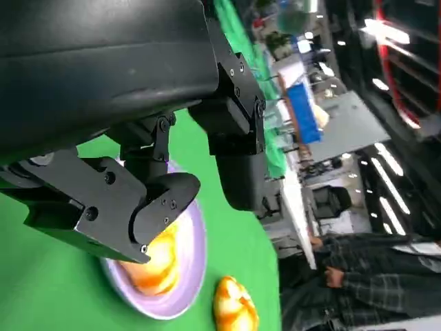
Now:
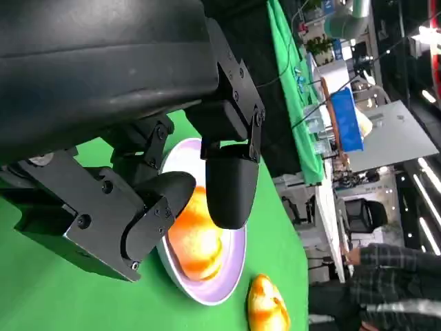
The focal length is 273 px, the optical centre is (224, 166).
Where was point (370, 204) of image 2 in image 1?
[336, 190]
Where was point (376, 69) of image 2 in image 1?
[332, 60]
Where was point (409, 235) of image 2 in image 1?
[374, 215]
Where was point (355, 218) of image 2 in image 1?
[323, 204]
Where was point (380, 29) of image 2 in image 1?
[332, 22]
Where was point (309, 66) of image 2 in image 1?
[266, 62]
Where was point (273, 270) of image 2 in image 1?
[240, 267]
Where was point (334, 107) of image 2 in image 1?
[292, 101]
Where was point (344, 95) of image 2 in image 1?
[300, 89]
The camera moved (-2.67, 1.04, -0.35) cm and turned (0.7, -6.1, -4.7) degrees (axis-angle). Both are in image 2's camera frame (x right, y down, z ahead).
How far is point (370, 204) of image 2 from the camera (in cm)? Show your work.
In image 1: (336, 190)
Lens distortion: small
Without the rotation = (336, 190) rotated by (-0.7, 6.1, 4.7) degrees = (369, 206)
Parallax in y = 206 − 204 = 2 px, too small to triangulate
Depth ≈ 305.0 cm
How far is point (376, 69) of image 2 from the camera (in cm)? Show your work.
In image 1: (332, 60)
Lens distortion: small
Without the rotation = (332, 60) rotated by (-0.7, 6.1, 4.7) degrees = (375, 69)
Parallax in x = 375 − 376 = -1 px, too small to triangulate
Depth ≈ 429.7 cm
